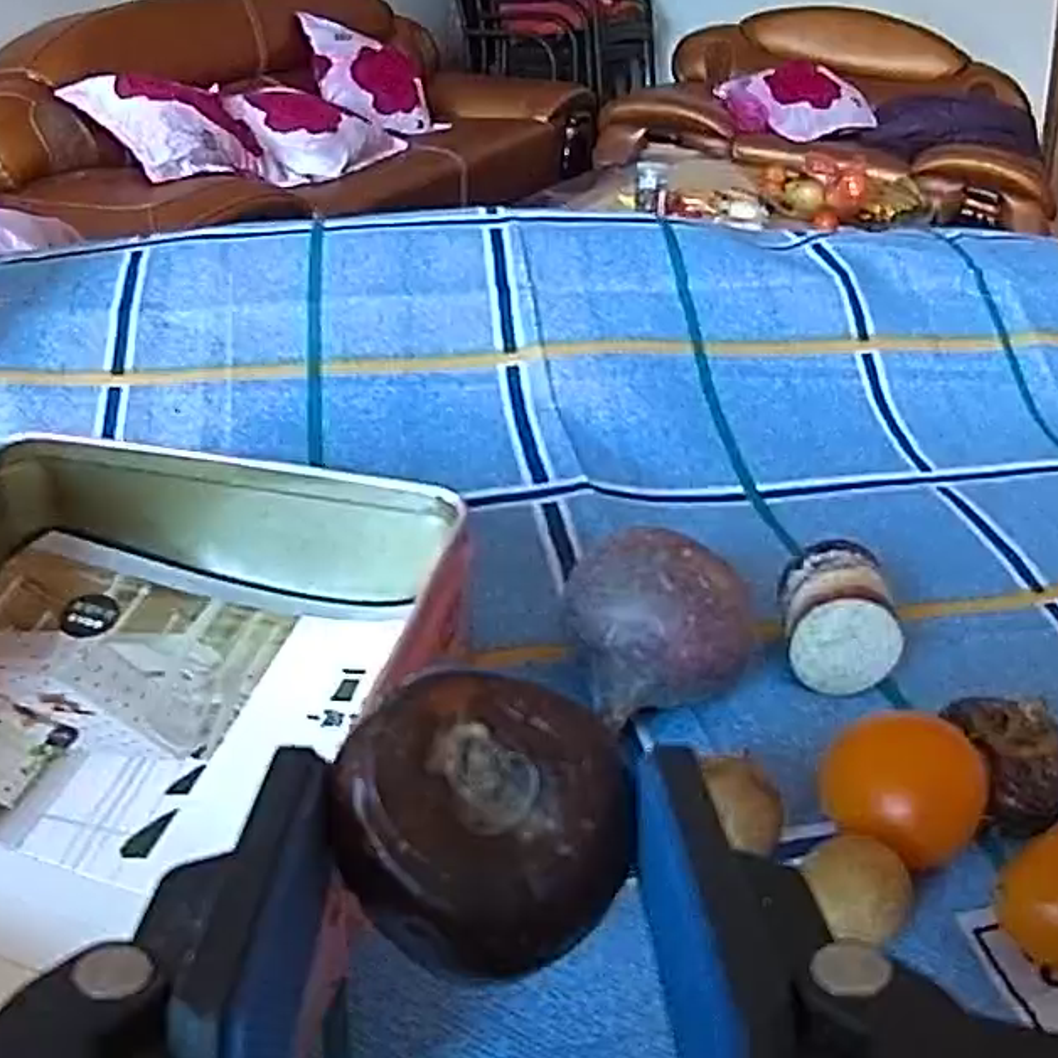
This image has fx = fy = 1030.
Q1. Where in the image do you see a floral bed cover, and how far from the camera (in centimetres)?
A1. Not found

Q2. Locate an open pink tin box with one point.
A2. (243, 497)

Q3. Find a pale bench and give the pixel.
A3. Not in frame

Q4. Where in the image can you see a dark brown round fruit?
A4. (482, 822)

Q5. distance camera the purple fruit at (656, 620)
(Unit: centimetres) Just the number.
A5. 24.1

